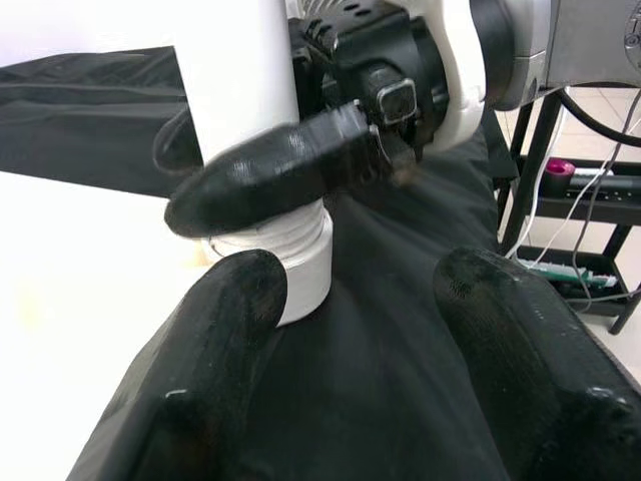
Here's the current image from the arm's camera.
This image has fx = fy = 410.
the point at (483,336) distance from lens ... 7.5 cm.
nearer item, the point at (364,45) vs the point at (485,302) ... The point at (485,302).
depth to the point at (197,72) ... 11.8 cm.
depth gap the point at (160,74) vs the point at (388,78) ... 32.1 cm.
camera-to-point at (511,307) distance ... 6.8 cm.
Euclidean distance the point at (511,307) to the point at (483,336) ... 1.0 cm.
